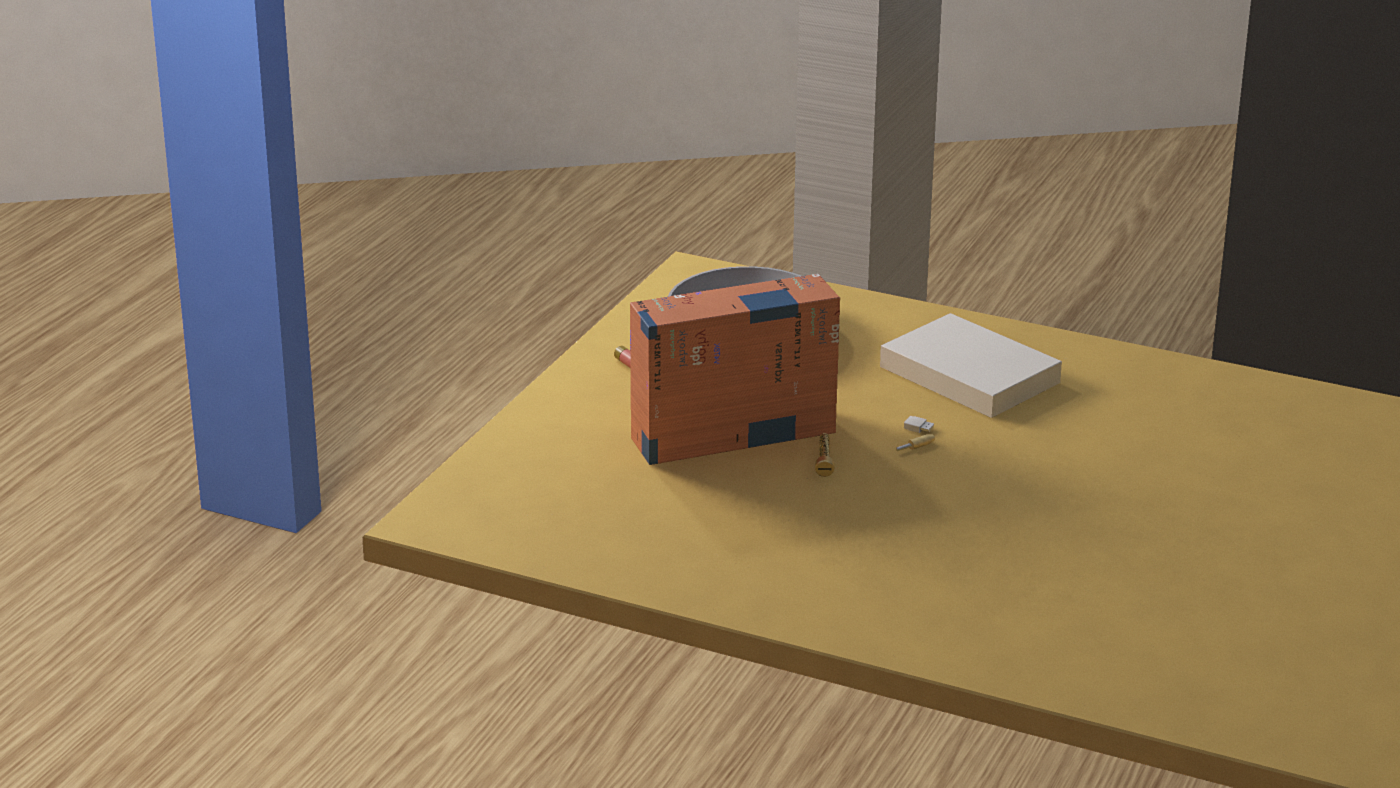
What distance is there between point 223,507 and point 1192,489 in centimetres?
209.1

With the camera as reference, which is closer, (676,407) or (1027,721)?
(1027,721)

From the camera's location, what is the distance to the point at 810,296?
2604 mm

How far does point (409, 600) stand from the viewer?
4.040 meters

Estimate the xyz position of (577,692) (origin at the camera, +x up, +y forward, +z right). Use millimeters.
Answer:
(-435, 3826, -179)

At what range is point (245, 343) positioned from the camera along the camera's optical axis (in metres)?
4.075

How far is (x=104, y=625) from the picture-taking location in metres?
3.975

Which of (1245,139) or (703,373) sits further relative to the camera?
(1245,139)

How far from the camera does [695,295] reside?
2.604m

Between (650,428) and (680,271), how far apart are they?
1.473 ft

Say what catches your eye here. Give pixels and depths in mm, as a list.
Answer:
- box [733,368]: 2598 mm
- plug [918,424]: 2677 mm

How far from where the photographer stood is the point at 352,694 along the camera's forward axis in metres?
3.819

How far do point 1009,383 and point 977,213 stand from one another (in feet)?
8.650

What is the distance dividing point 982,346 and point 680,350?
1.277 ft

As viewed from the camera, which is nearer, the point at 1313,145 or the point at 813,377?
the point at 813,377

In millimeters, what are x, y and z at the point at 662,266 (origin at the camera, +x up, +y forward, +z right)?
(147, 3021, -43)

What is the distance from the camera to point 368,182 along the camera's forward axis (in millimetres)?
5439

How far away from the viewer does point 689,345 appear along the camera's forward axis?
256.9 centimetres
